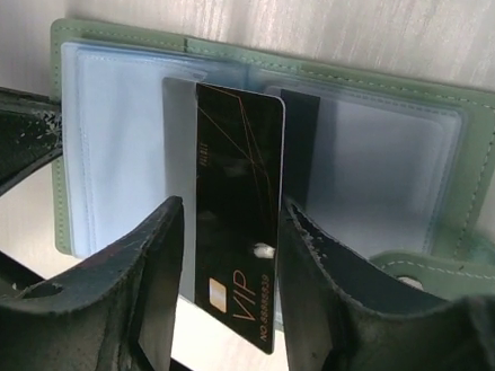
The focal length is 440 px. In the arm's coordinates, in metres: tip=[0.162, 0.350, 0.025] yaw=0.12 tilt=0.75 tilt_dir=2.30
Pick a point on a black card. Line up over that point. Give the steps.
Black card: pixel (239, 175)
Spot straight below the gripper: (230, 204)
Offset right in the picture ≈ 0.006 m
Offset up in the picture ≈ 0.013 m
Picture right, in the arm's axes = (cos(yaw), sin(yaw)) = (cos(0.12), sin(0.12)) = (0.993, 0.120)
Picture up, in the arm's axes = (-sin(yaw), cos(yaw)) = (-0.120, 0.993)
Move = offset right × picture right + offset up × picture up = 0.006 × (0.993, 0.120) + 0.013 × (-0.120, 0.993) = (0.004, 0.014) m
New position = tip + move = (0.162, 0.350) + (0.004, 0.014) = (0.166, 0.364) m
Length of the move = √(0.004² + 0.014²) = 0.015 m
Lined up already (within 0.02 m)? 0.015 < 0.02, so yes
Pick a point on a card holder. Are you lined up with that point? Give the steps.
Card holder: pixel (377, 152)
Spot straight below the gripper: (230, 204)
Offset right in the picture ≈ 0.044 m
Offset up in the picture ≈ 0.022 m
Picture right, in the arm's axes = (cos(yaw), sin(yaw)) = (cos(0.12), sin(0.12)) = (0.993, 0.120)
Picture up, in the arm's axes = (-sin(yaw), cos(yaw)) = (-0.120, 0.993)
Move = offset right × picture right + offset up × picture up = 0.044 × (0.993, 0.120) + 0.022 × (-0.120, 0.993) = (0.041, 0.027) m
New position = tip + move = (0.162, 0.350) + (0.041, 0.027) = (0.203, 0.377) m
Length of the move = √(0.041² + 0.027²) = 0.049 m
Lined up (within 0.02 m)? 0.049 ≥ 0.02, so no
